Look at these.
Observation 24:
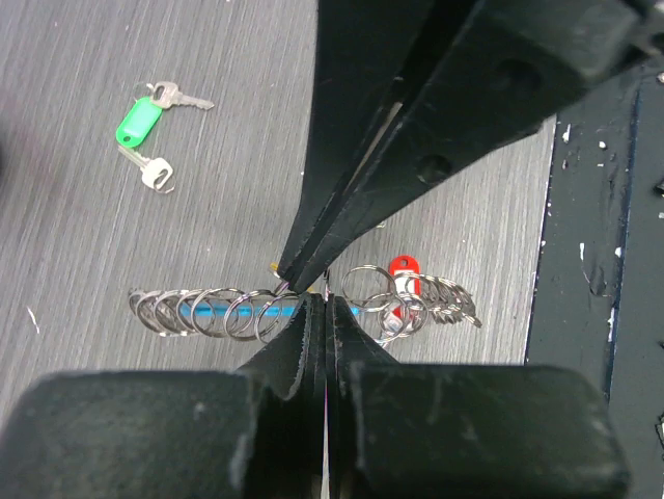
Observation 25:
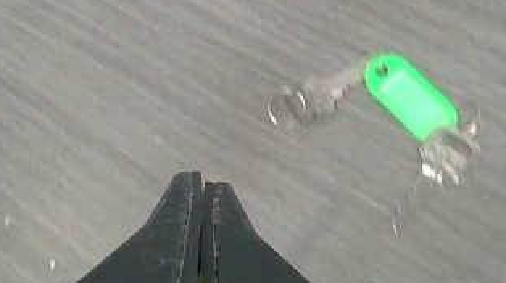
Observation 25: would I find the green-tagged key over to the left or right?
right

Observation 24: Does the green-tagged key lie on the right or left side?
left

